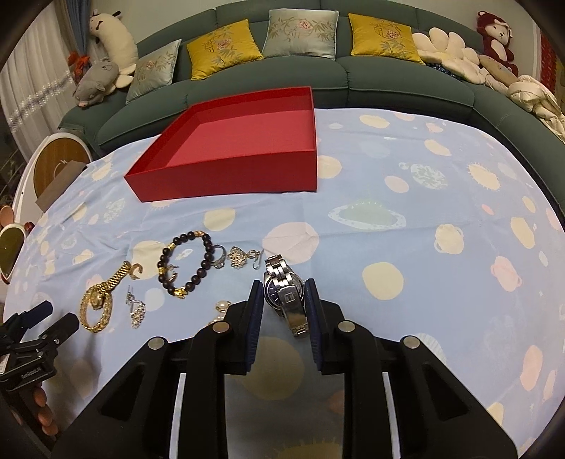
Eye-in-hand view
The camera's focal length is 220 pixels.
- The silver watch at (286,295) — depth?
(A) 4.4 inches
(B) 6.4 inches
- A
- Depth to pixel (161,106), please.
(A) 31.6 inches
(B) 62.0 inches
- A
- How far is pixel (461,149) from where the picture was taken?
(A) 20.4 inches
(B) 9.9 inches
(C) 29.2 inches
(D) 14.2 inches
- B
- I want to know how far pixel (289,109) is from the camera.
(A) 24.5 inches
(B) 14.4 inches
- B
- Which of pixel (141,87) or pixel (438,234) is the shorter distance from the camera?
(A) pixel (141,87)
(B) pixel (438,234)
- B
- I'd like the distance from the camera to pixel (364,258).
(A) 6.6 inches
(B) 4.4 inches
- A
- what is distance of pixel (144,314) to the camera
(A) 6.2 inches
(B) 3.0 inches
- A
